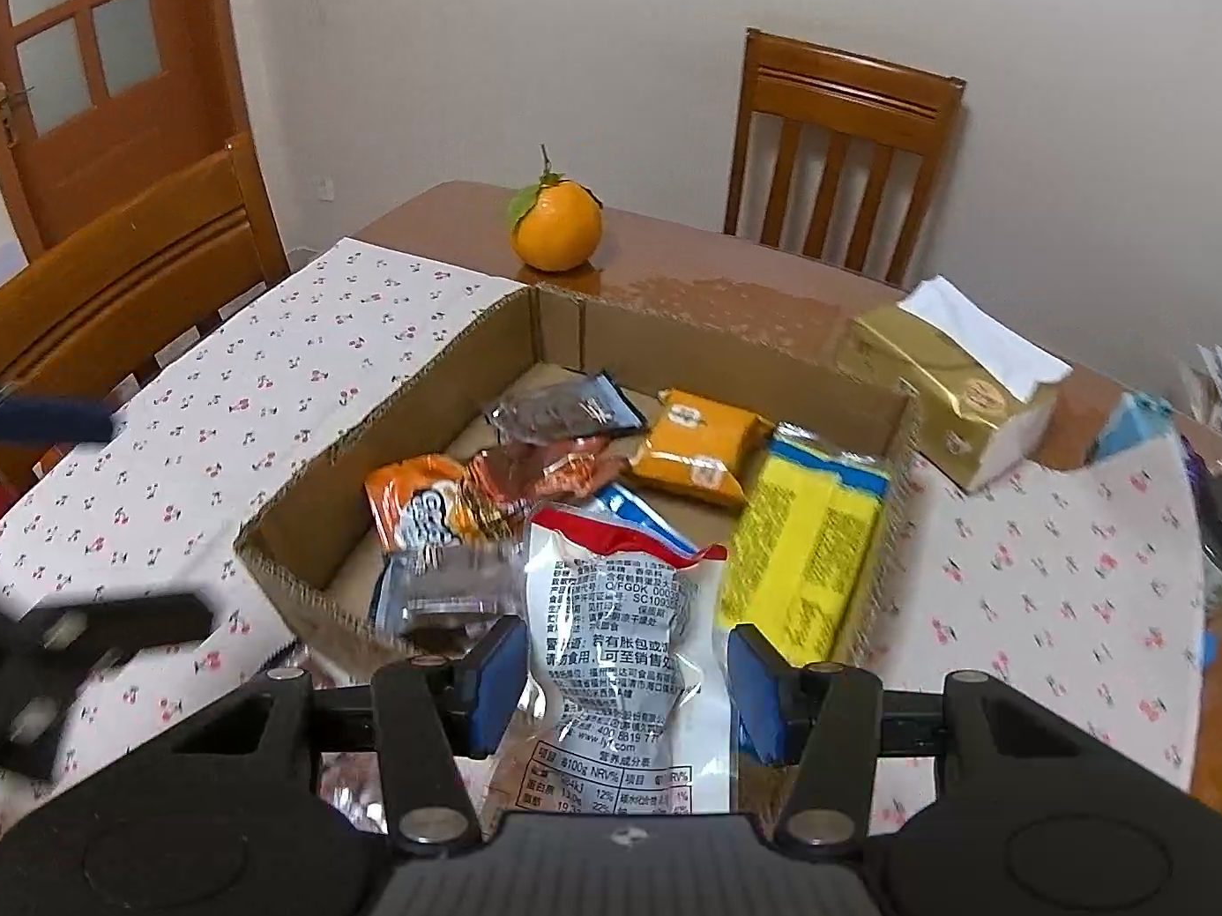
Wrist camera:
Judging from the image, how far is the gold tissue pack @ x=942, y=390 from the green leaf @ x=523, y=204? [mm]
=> roughly 357 mm
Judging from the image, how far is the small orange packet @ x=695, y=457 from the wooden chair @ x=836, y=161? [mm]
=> roughly 930 mm
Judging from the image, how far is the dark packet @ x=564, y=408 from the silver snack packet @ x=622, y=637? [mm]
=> roughly 264 mm
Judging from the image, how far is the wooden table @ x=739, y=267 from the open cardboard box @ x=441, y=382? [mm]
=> roughly 326 mm
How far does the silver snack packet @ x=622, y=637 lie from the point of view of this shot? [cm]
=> roughly 13.0 cm
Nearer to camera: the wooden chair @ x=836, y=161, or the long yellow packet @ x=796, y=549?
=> the long yellow packet
